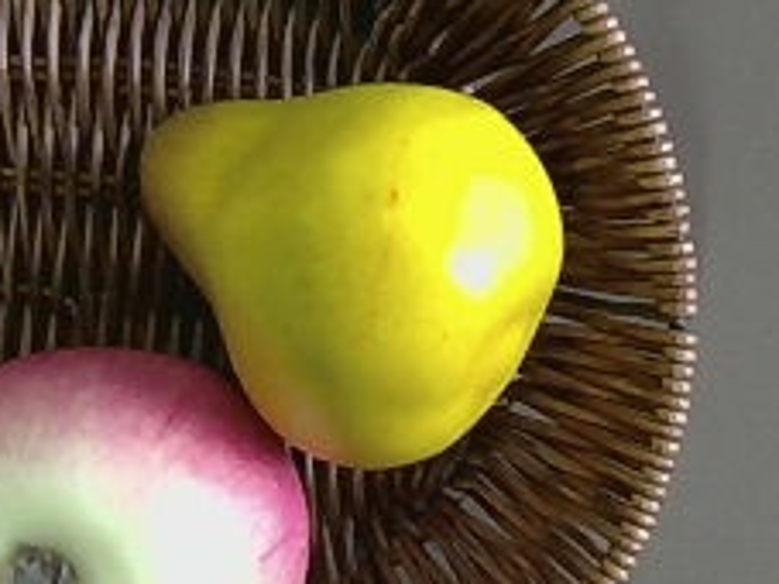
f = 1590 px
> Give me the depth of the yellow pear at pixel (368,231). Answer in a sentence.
From the lens, the yellow pear at pixel (368,231) is about 28.6 cm away.
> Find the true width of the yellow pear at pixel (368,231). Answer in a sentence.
The real-world width of the yellow pear at pixel (368,231) is close to 7.0 cm.
